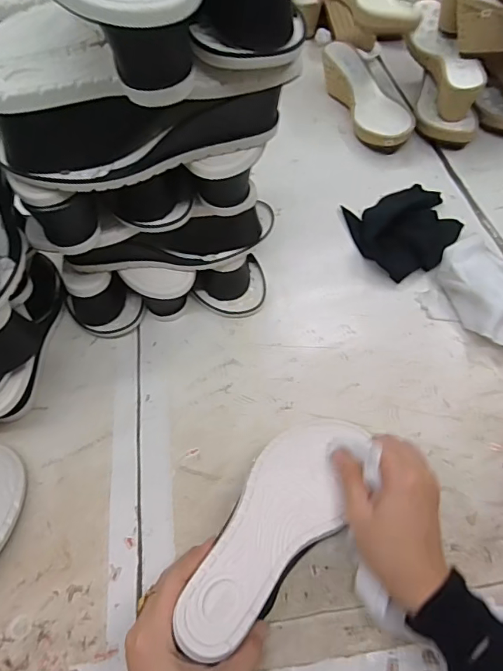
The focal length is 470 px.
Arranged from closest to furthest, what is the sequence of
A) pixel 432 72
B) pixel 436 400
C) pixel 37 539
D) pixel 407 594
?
1. pixel 407 594
2. pixel 37 539
3. pixel 436 400
4. pixel 432 72

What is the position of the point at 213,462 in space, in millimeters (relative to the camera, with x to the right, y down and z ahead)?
(-36, 118, 436)

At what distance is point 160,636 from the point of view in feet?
0.971

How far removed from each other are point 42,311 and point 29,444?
0.494 feet

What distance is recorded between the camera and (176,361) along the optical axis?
502 millimetres

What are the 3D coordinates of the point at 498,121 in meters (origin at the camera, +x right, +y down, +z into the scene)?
(0.346, -0.301, 0.656)

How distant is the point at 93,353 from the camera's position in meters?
0.517

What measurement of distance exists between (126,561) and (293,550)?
149mm

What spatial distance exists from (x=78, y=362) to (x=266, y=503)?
0.269 meters

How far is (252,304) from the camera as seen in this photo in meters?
0.536

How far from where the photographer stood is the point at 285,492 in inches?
14.57

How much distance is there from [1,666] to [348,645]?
263mm

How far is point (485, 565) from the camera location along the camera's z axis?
1.202 ft

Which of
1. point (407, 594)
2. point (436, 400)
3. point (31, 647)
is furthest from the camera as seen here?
point (436, 400)

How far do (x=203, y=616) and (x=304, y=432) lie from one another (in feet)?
0.537

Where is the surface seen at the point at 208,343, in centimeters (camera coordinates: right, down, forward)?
(-4.8, 0.9, 51.4)

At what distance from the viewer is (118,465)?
44.0 cm

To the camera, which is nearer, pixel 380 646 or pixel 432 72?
pixel 380 646

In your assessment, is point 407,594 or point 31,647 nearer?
point 407,594

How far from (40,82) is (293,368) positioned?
326 millimetres

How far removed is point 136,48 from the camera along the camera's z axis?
11.29 inches

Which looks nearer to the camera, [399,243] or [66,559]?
[66,559]

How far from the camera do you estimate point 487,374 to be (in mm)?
466
